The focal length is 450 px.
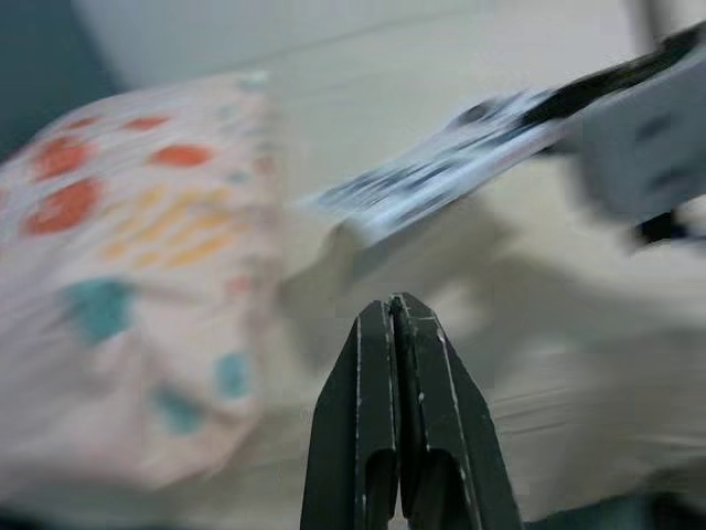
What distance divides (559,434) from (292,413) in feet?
0.658

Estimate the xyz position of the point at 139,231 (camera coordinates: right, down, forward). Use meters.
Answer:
(-0.172, -0.027, 0.355)

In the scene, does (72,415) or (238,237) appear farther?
(238,237)

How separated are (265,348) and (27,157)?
364 mm

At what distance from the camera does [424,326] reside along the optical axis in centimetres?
8.7

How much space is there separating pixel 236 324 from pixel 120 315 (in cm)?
8.0

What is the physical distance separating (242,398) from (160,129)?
323 millimetres

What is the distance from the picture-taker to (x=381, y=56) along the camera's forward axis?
80.6 centimetres

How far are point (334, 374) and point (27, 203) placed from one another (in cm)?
43.8

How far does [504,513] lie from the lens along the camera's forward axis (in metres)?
0.061

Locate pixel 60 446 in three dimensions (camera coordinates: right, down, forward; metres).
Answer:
(-0.213, 0.129, 0.324)

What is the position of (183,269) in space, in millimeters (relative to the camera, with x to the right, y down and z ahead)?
(-132, 3, 342)

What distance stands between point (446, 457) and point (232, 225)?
356mm

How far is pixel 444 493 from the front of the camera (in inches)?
2.65

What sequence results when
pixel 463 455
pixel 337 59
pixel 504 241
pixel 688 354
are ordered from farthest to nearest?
pixel 337 59, pixel 504 241, pixel 688 354, pixel 463 455

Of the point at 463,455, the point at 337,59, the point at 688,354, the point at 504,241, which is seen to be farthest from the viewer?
the point at 337,59

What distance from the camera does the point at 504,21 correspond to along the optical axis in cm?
79.6

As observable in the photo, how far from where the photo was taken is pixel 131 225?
358mm

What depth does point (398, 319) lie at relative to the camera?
0.303 feet

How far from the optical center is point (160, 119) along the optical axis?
508mm

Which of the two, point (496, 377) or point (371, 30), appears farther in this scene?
point (371, 30)

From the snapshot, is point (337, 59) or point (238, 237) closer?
point (238, 237)

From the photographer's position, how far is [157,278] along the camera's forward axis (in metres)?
0.332
